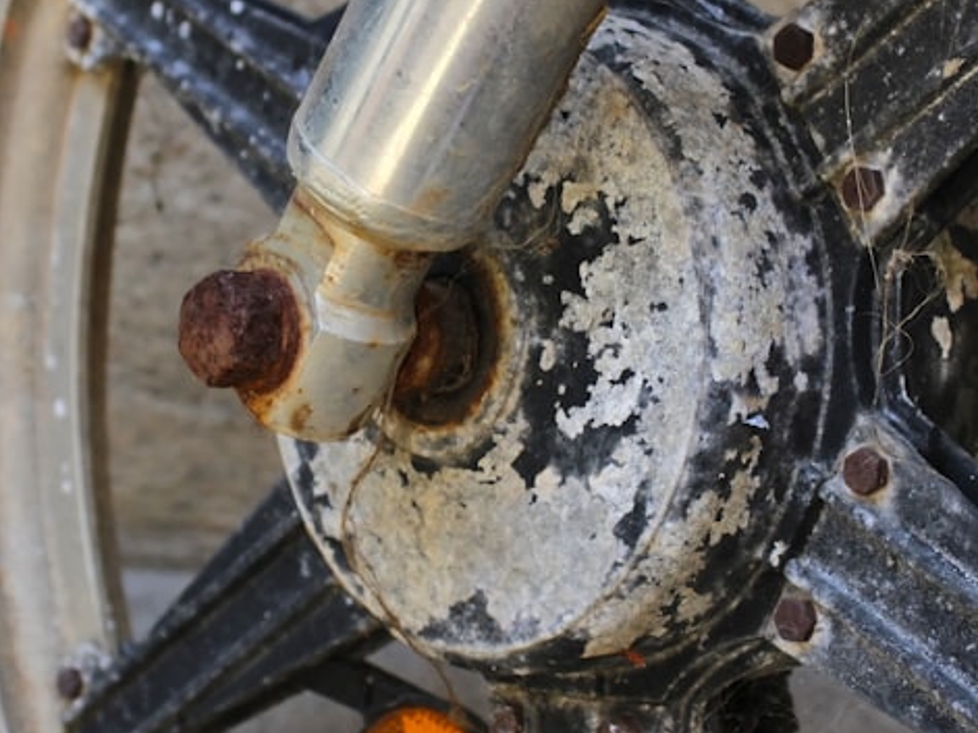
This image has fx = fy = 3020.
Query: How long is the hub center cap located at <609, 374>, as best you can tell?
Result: roughly 14.0 cm
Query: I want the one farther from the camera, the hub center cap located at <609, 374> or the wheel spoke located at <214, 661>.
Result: the wheel spoke
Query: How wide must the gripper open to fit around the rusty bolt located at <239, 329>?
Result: roughly 2.5 cm
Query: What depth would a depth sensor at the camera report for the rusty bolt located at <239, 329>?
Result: roughly 57.3 cm
